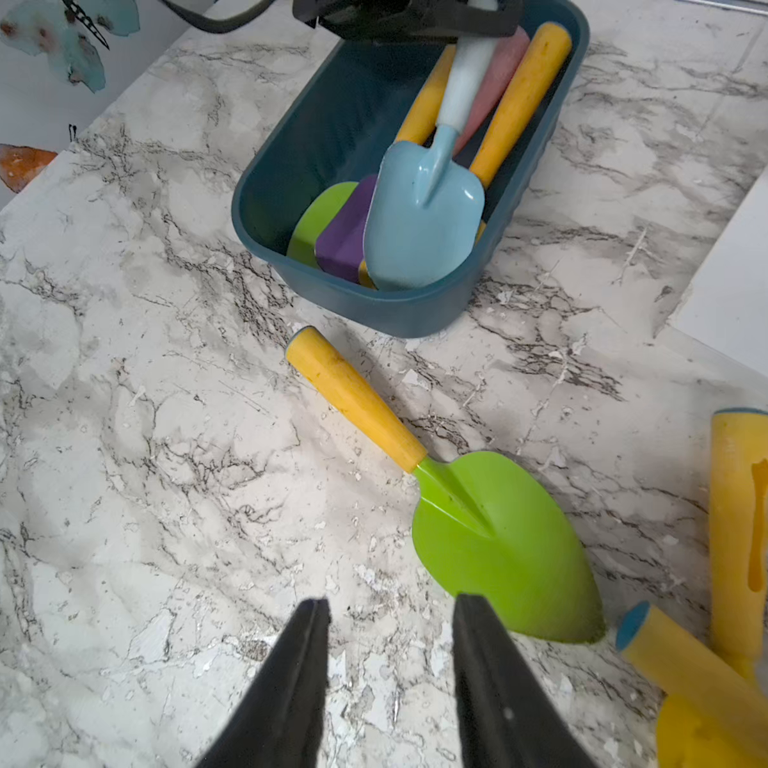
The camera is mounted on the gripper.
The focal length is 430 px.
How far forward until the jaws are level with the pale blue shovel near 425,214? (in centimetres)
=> 21.4 cm
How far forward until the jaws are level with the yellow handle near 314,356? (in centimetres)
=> 16.6 cm
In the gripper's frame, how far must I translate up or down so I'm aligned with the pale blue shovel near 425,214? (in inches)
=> 2.2 in up
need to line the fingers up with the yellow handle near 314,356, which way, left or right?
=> Left
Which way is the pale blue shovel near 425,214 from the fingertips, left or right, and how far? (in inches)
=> 1.0 in right
